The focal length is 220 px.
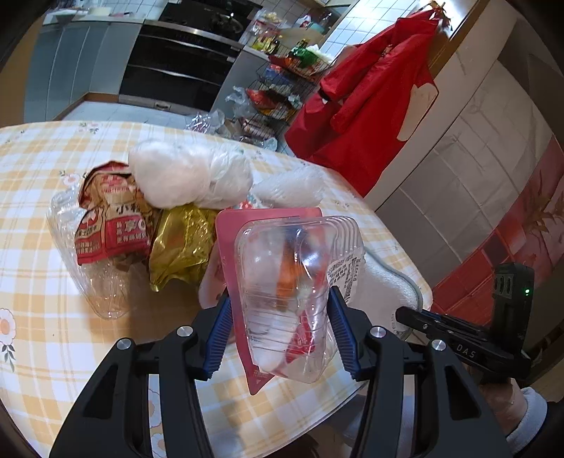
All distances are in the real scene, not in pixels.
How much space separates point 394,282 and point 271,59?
1.610 m

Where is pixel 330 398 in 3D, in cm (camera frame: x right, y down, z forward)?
(6.1, 20.0, 20.3)

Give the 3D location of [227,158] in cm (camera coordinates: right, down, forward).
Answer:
(-4.4, -6.3, 17.1)

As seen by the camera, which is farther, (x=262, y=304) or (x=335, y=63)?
(x=335, y=63)

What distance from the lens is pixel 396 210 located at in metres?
1.054

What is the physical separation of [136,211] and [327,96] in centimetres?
82.8

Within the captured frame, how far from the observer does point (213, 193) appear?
0.566 ft

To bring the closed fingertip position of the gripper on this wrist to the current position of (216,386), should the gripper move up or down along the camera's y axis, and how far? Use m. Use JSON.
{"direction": "down", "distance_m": 0.109}

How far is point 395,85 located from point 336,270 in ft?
2.581

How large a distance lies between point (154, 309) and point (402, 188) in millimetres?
1181

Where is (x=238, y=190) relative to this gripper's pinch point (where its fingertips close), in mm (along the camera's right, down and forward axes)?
(-37, -73, 58)

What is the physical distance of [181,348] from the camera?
65mm

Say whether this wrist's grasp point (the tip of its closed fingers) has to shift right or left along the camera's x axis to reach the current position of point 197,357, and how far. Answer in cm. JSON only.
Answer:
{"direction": "left", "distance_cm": 3.0}

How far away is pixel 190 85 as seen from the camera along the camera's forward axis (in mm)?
1434

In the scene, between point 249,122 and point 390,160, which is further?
point 249,122

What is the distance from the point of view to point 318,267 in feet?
0.347

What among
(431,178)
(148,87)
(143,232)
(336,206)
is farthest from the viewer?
(148,87)

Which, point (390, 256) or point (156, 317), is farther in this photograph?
point (390, 256)

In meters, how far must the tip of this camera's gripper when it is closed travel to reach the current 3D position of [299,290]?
0.031

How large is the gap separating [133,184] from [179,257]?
75 mm

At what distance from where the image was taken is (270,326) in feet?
0.345

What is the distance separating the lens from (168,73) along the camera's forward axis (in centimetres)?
126.0

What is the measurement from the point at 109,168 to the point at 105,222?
0.230 ft

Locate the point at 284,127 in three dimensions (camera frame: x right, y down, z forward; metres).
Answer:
(0.027, -0.771, 1.432)

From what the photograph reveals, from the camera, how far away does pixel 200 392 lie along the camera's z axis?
14.9 centimetres

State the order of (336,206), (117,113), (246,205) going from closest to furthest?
(246,205)
(336,206)
(117,113)

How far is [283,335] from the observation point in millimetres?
104
